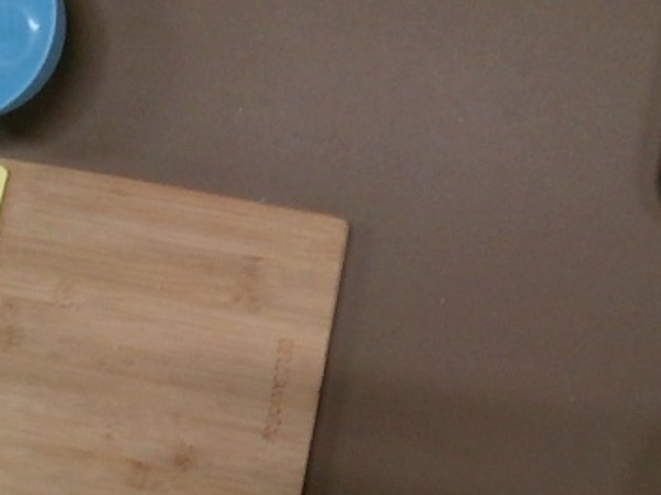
<question>Is distance camera to the point at (628, 231) smaller than 30 inches?</question>
<answer>Yes</answer>
<question>Estimate the distance between the camera and the point at (410, 190). Answer in inches. A rough figure will do.</question>
<answer>About 19 inches</answer>
<question>What's the length of the vector from the point at (557, 188) to the point at (499, 449)? Answer in inches. A rough figure will do.</question>
<answer>About 7 inches</answer>
